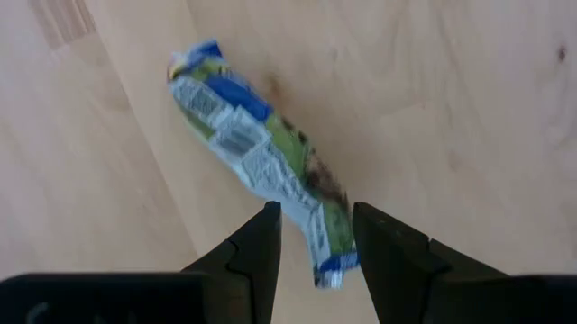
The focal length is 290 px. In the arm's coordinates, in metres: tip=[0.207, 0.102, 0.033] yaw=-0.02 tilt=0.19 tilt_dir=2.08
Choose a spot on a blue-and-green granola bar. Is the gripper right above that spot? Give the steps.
Blue-and-green granola bar: at (261, 162)
Spot straight below the gripper: (318, 203)
Gap right in the picture ≈ -0.023 m
Gap up in the picture ≈ 0.017 m
Picture right, in the arm's axes = (cos(yaw), sin(yaw)) = (cos(-0.02), sin(-0.02)) = (1.000, -0.020)
Picture up, in the arm's axes = (-sin(yaw), cos(yaw)) = (0.020, 1.000)
Move = gap right × picture right + gap up × picture up = -0.023 × (1.000, -0.020) + 0.017 × (0.020, 1.000) = (-0.023, 0.017) m
Target = tip + move = (0.207, 0.102) + (-0.023, 0.017) = (0.184, 0.119) m
Distance to move = √((-0.023)² + 0.017²) = 0.029 m
Lined up (within 0.02 m)? 0.029 ≥ 0.02, so no
